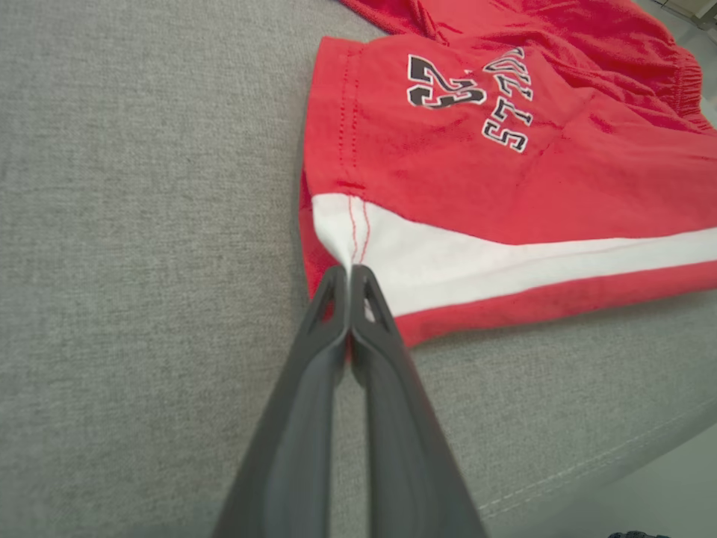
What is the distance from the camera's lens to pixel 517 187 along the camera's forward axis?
6.49 inches

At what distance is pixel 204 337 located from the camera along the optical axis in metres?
0.110

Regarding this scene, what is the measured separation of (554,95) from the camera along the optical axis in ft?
0.639

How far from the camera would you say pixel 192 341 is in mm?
109

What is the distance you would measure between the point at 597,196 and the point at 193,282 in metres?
0.192

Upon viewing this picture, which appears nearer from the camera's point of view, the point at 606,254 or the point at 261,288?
the point at 261,288

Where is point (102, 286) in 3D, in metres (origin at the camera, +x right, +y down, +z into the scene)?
(-0.075, 0.005, 0.102)

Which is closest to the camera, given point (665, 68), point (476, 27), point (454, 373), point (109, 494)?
point (109, 494)

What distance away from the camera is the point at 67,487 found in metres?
0.089

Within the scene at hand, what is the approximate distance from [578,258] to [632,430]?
3.85 inches

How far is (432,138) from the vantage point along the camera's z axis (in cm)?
14.9

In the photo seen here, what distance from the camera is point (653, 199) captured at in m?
0.197

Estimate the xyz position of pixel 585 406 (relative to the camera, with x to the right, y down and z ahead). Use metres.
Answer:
(0.106, 0.064, 0.175)

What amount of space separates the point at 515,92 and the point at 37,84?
0.645ft

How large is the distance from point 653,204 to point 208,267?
224 millimetres

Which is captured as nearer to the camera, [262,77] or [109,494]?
[109,494]

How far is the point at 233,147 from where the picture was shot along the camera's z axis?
132 millimetres

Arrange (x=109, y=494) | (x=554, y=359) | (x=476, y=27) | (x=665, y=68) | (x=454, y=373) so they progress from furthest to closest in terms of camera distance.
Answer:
(x=665, y=68)
(x=476, y=27)
(x=554, y=359)
(x=454, y=373)
(x=109, y=494)

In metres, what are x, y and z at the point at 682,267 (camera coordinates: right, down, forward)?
(0.164, -0.001, 0.189)

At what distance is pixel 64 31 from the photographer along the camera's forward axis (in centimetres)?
12.3

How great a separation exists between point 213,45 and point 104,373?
134 mm

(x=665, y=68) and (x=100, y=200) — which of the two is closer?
(x=100, y=200)

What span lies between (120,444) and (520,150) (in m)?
0.186
